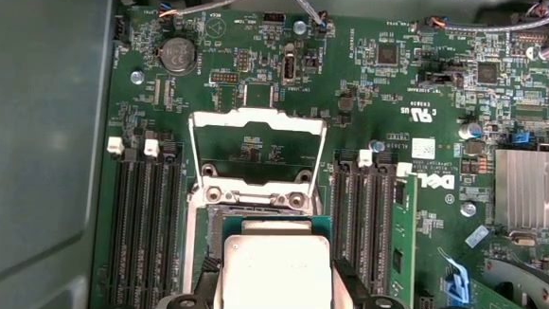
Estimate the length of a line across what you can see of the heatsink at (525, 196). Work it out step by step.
Real size ≈ 4.1 cm
Opposite edges: (525, 227), (526, 150)
Apparent size = √((526 - 525)² + (227 - 150)²) = 77 px
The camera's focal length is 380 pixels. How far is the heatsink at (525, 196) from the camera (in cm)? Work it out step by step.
Distance = focal length × real size / apparent size = 380 × 4.1 / 77 = 20.2 cm
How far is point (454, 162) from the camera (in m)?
0.212
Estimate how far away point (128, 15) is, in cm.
22.6
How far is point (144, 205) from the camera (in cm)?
21.4
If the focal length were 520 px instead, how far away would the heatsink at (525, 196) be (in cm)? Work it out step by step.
Distance = focal length × real size / apparent size = 520 × 4.1 / 77 = 27.7 cm
